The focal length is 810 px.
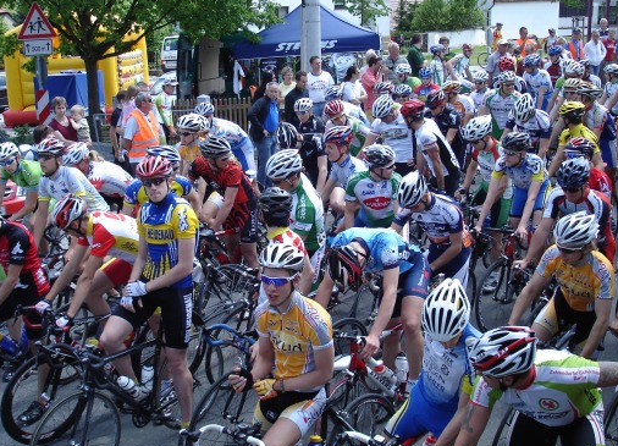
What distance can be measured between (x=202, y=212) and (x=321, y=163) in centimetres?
169

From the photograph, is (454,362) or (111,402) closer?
(454,362)

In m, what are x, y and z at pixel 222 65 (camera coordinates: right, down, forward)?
(-2.27, -4.16, 21.26)

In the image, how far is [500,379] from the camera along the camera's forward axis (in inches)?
159

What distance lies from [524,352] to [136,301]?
10.2 feet

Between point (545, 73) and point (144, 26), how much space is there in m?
8.64

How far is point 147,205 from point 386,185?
2.55 metres

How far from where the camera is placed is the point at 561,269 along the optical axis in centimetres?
604

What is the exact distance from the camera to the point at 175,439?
639 cm

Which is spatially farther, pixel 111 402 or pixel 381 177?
pixel 381 177

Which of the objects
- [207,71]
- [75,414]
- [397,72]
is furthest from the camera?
[207,71]

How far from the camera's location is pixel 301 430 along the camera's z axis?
4.67 meters

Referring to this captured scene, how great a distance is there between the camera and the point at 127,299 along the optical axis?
591 cm

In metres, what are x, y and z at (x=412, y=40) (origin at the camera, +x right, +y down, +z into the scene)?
(2.42, -4.27, 18.84)

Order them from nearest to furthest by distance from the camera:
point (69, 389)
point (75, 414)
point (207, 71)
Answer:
point (75, 414) < point (69, 389) < point (207, 71)

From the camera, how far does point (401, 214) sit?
23.1 feet

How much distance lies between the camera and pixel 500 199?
899 cm

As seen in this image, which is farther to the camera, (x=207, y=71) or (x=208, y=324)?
(x=207, y=71)

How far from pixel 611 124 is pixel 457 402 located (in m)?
7.17

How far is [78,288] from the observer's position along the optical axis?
6537 millimetres

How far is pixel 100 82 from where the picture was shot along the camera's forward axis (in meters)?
24.2

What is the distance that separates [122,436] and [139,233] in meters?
1.63

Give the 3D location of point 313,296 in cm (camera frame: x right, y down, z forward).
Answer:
(4, 68, 749)
